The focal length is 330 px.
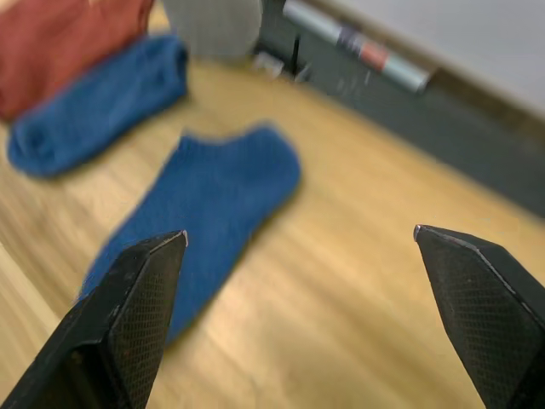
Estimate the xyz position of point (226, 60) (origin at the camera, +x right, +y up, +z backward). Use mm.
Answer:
(-44, 132, -311)

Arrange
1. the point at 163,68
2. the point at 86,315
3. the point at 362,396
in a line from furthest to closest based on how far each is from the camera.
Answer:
the point at 163,68
the point at 362,396
the point at 86,315

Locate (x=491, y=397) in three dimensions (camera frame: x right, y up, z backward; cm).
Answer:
(4.5, -4.0, -6.8)

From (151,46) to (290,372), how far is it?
30.4 cm

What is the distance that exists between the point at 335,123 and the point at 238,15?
0.389 ft

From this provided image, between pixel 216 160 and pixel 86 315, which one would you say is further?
pixel 216 160

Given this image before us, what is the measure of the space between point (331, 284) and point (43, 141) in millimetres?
265

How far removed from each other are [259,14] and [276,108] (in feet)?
0.26

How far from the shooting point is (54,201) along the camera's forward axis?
0.881 feet

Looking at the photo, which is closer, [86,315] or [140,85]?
[86,315]

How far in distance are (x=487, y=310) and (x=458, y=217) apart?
0.19 m

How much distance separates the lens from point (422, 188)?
0.811ft

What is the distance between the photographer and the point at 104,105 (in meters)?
0.30

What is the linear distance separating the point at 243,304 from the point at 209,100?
0.18 m

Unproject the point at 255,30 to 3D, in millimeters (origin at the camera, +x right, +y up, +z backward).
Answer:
(-15, 147, -282)

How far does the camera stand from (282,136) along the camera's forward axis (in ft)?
0.85

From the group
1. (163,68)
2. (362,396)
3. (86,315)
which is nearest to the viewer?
(86,315)

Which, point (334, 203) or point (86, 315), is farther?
point (334, 203)

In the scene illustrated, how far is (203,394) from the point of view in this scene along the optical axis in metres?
0.20

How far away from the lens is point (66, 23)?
1.154 ft

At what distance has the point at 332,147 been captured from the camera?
0.883 feet

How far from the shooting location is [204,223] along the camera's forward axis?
24.6 centimetres

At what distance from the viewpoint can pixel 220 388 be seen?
20.3 cm
